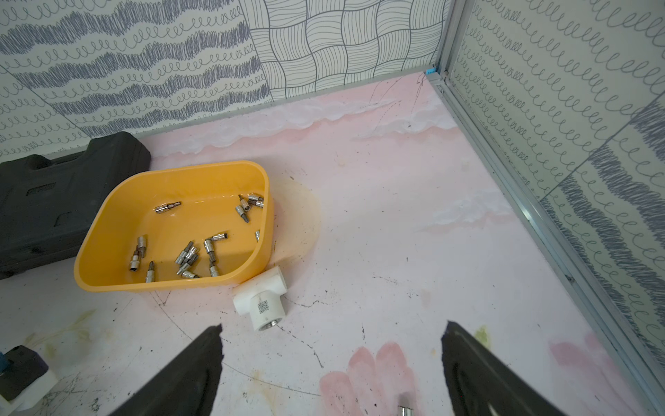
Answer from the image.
Input: How far must the jaws travel forward to reach the level of the white plastic tee pipe fitting at pixel (257, 295)?
Output: approx. 13.8 cm
Input: Which way to the white plastic tee pipe fitting at pixel (257, 295) from the tool tip, left or right?
Output: left
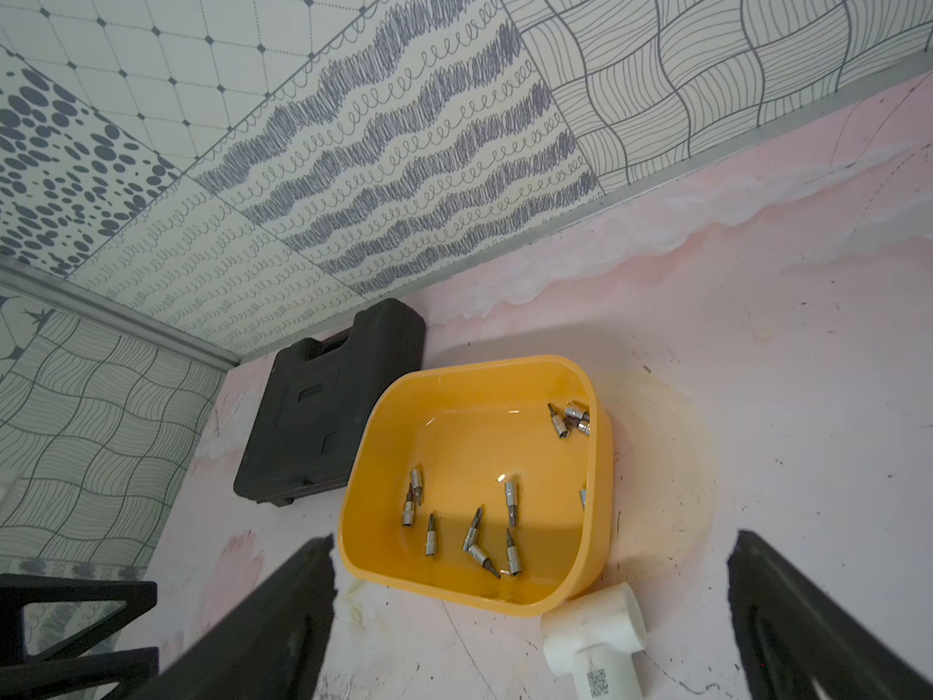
Input: How far must the jaws travel forward to reach the level of the shallow yellow plastic storage box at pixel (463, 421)?
Output: approx. 27.6 cm
Input: Which way to the shallow yellow plastic storage box from the tool tip, left or right?
Output: left
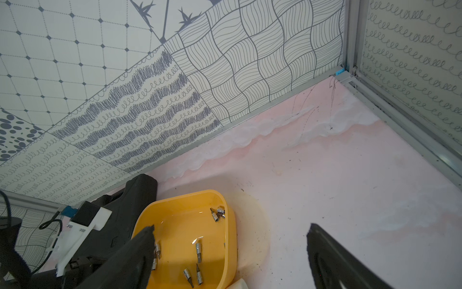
Input: How far must the jaws travel forward to reach the level of the shallow yellow plastic storage box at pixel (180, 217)?
Output: approx. 22.0 cm
Input: Which way to the shallow yellow plastic storage box from the tool tip, left or right?
Output: left
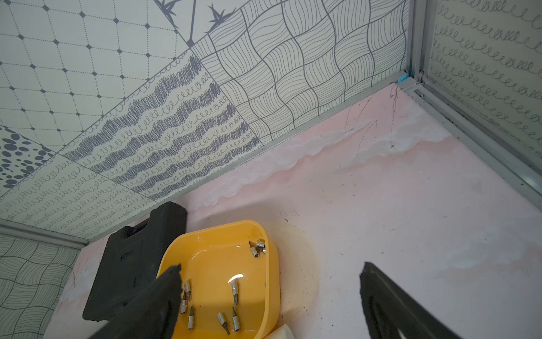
Input: How far must the jaws travel forward to reach the level of the shallow yellow plastic storage box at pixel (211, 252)?
Output: approx. 22.4 cm
Input: Which way to the shallow yellow plastic storage box from the tool tip, left or right?
Output: left
